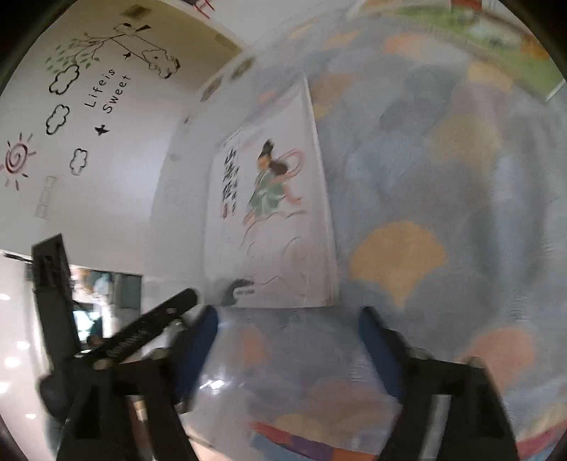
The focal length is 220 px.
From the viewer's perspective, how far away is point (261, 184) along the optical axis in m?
0.205

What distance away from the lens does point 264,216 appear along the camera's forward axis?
0.194m

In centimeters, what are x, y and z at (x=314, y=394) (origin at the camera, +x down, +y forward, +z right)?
(10.7, 13.7, 2.2)

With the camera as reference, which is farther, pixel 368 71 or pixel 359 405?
pixel 368 71

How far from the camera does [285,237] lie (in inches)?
6.91

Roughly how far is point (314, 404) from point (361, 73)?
297 mm

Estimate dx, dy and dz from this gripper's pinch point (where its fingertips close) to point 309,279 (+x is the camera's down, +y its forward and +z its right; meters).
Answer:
(-0.016, 0.027, 0.016)

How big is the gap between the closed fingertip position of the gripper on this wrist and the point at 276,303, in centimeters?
4.3

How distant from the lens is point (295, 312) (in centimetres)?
15.9

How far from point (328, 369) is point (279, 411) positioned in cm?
6.8

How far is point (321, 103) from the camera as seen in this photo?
0.177 meters

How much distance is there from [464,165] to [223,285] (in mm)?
234

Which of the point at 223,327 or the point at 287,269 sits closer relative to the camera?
the point at 287,269

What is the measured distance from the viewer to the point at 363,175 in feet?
0.470

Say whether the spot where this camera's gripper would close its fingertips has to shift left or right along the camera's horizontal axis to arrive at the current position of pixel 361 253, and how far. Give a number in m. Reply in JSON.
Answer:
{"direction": "right", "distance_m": 0.048}

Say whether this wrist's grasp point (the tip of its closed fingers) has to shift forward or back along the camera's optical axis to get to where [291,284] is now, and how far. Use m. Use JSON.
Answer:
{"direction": "forward", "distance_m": 0.036}

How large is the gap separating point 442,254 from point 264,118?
0.232 meters

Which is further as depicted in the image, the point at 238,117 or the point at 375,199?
the point at 238,117

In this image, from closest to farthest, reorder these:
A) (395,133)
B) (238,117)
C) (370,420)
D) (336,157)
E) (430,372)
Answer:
(430,372) → (370,420) → (395,133) → (336,157) → (238,117)

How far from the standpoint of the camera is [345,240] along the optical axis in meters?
0.145

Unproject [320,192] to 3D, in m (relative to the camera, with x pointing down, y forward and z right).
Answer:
(-0.044, 0.163, 0.027)

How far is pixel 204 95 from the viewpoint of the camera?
16.25 inches

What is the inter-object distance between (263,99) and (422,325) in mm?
301

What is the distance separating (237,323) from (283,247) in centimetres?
8.7

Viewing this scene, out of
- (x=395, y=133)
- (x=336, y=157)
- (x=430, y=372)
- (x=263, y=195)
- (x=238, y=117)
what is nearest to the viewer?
(x=430, y=372)

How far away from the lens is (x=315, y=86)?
0.187 metres

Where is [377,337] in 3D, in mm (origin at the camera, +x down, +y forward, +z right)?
(41, 92, 44)
